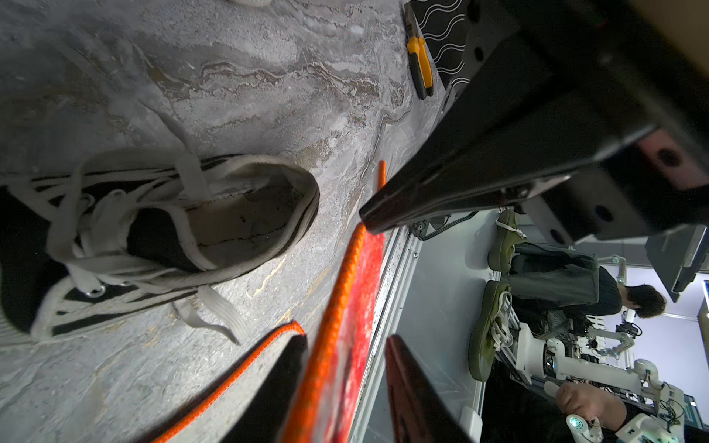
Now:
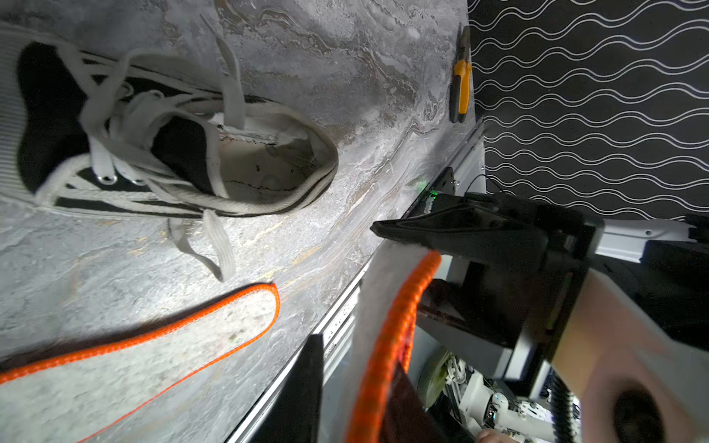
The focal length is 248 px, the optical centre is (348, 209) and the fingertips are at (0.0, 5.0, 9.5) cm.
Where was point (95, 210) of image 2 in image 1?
[94, 324]
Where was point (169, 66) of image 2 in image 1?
[122, 160]
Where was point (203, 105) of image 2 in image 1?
[164, 189]
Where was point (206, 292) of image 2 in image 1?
[231, 355]
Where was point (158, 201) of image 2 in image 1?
[151, 294]
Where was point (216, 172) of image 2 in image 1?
[195, 251]
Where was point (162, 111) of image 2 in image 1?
[126, 210]
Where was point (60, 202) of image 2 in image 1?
[57, 331]
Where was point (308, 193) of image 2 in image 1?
[299, 226]
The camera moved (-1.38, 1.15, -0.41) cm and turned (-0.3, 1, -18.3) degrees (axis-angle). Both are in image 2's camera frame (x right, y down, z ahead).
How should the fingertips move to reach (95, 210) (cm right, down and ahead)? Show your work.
Same point in image 1: (94, 324)
Lens distortion: small
Without the rotation = (94, 324) rotated by (0.3, -1, 18.3) degrees = (62, 237)
Disparity in x = 62 - 95 = -33 px
Pixels from centre = 62 - 348 = -286 px
Depth = (focal length * move right - pixels from centre * move ahead) / disparity = (248 * (-1.38) - (-286) * (-0.41)) / (-33) = (-342.24 - 117.26) / (-33) = -459.5 / (-33) = 13.9 cm
Right of the camera = (x - centre x) * depth / focal length = (95 - 348) * 13.9 / 248 = -14.2 cm
Down from the camera = (y - centre y) * depth / focal length = (210 - 209) * 13.9 / 248 = 0.1 cm
From the fingertips = (right, down, depth) - fingertips = (-14.2, 0.1, 13.9) - (0.0, 5.0, 9.5) = (-14.2, -4.9, 4.4) cm
Between the fingers? no
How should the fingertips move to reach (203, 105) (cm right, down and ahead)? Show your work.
Same point in image 1: (164, 189)
Lens distortion: small
Without the rotation = (164, 189) rotated by (0.3, -1, 18.3) degrees = (173, 129)
Disparity in x = 173 - 203 = -30 px
Pixels from centre = 173 - 348 = -175 px
Depth = (focal length * move right - pixels from centre * move ahead) / disparity = (248 * (-1.38) - (-175) * (-0.41)) / (-30) = (-342.24 - 71.75) / (-30) = -413.99 / (-30) = 13.8 cm
Right of the camera ~ -8.1 cm
Down from the camera ~ -5.4 cm
From the fingertips = (right, down, depth) - fingertips = (-8.1, -5.4, 13.8) - (0.0, 5.0, 9.5) = (-8.1, -10.4, 4.3) cm
Between the fingers? no
